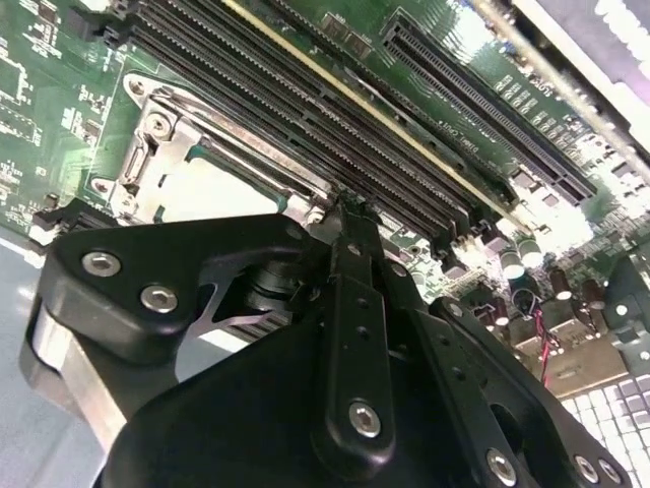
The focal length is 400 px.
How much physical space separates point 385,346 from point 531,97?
0.315 ft

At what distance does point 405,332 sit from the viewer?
0.10 m

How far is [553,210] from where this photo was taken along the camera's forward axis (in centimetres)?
15.3

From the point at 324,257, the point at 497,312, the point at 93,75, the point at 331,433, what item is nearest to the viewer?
the point at 331,433

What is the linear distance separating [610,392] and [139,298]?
181 mm

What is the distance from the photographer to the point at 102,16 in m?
0.12

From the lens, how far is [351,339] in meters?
0.08

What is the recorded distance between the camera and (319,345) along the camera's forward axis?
81 mm

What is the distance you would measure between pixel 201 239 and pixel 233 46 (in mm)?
71

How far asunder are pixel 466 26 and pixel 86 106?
13.5 centimetres

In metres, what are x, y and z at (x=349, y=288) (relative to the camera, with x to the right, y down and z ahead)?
(0.006, 0.011, 0.095)

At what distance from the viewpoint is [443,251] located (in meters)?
0.16

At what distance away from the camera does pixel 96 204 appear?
0.603ft

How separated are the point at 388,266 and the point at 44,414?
0.16m

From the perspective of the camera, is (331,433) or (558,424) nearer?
(331,433)

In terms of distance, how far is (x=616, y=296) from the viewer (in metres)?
0.17

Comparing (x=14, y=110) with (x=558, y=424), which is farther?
(x=14, y=110)

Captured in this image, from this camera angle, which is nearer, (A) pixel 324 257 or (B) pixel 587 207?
(A) pixel 324 257

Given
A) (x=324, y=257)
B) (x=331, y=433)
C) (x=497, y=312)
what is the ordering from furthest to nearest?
(x=497, y=312) → (x=324, y=257) → (x=331, y=433)

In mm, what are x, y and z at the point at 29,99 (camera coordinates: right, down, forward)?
(-111, -54, 151)

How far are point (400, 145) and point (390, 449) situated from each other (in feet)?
0.34

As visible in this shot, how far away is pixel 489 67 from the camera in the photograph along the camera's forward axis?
0.399 ft

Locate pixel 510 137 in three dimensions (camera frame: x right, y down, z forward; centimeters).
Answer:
(5.9, -3.3, 12.7)
